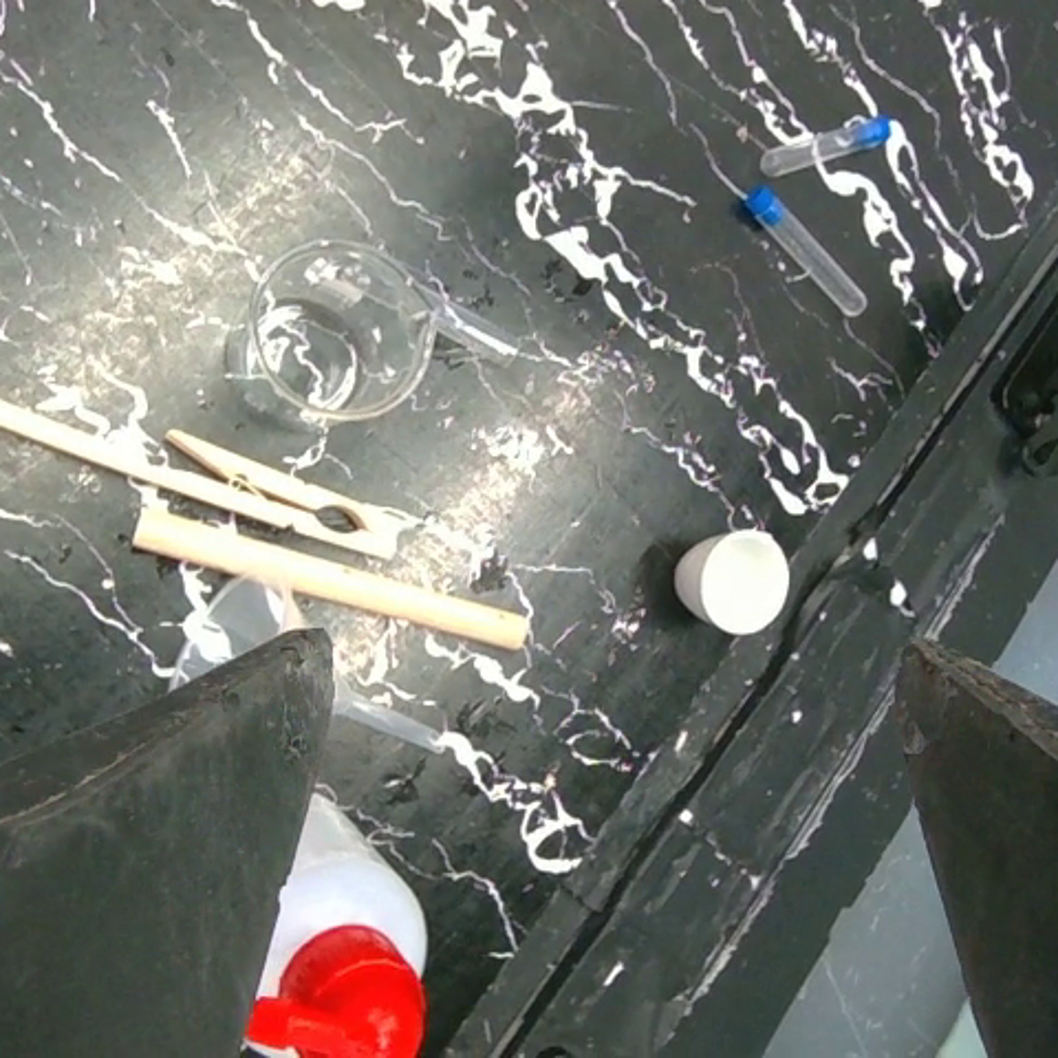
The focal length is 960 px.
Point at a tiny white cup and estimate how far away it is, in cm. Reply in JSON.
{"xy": [732, 583], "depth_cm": 41.4}
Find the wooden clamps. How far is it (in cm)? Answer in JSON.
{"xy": [236, 505], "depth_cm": 34.0}
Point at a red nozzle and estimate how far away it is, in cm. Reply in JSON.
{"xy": [349, 970], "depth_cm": 23.8}
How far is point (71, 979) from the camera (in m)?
0.080
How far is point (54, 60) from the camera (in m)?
0.321
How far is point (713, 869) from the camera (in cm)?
45.8
